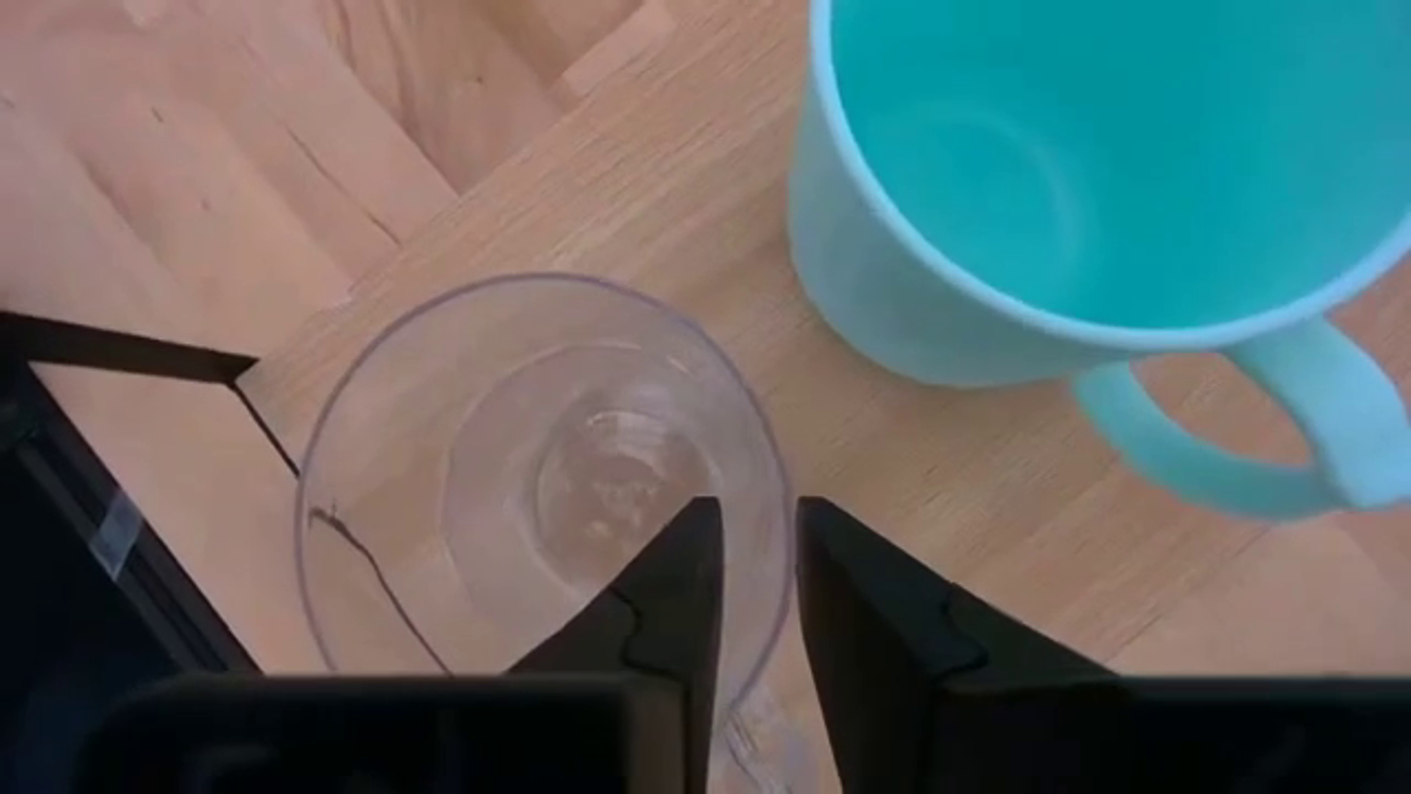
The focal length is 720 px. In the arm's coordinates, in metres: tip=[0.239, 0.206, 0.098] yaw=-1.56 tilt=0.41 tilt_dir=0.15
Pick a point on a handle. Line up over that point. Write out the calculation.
Handle: pixel (1306, 362)
Going straight down, the gripper lands at: (764, 491)
Gap right in the image ≈ 0.073 m
Gap up in the image ≈ 0.024 m
Image right, in the arm's axes = (cos(yaw), sin(yaw)) = (cos(-1.56), sin(-1.56)) = (0.011, -1.000)
Image up, in the arm's axes = (-sin(yaw), cos(yaw)) = (1.000, 0.011)
Move = gap right · image right + gap up · image up = 0.073 · (0.011, -1.000) + 0.024 · (1.000, 0.011) = (0.025, -0.073) m
Target = tip + move = (0.239, 0.206) + (0.025, -0.073) = (0.264, 0.133) m
Distance to move = √(0.025² + (-0.073)²) = 0.077 m
Lined up before the move (within 0.02 m)? 0.077 ≥ 0.02, so no
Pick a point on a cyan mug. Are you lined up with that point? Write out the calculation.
Cyan mug: pixel (1099, 177)
Going straight down, the gripper lands at: (764, 491)
Gap right in the image ≈ 0.077 m
Gap up in the image ≈ 0.073 m
Image right, in the arm's axes = (cos(yaw), sin(yaw)) = (cos(-1.56), sin(-1.56)) = (0.011, -1.000)
Image up, in the arm's axes = (-sin(yaw), cos(yaw)) = (1.000, 0.011)
Move = gap right · image right + gap up · image up = 0.077 · (0.011, -1.000) + 0.073 · (1.000, 0.011) = (0.074, -0.076) m
Target = tip + move = (0.239, 0.206) + (0.074, -0.076) = (0.313, 0.130) m
Distance to move = √(0.074² + (-0.076)²) = 0.106 m
Lined up (within 0.02 m)? 0.106 ≥ 0.02, so no
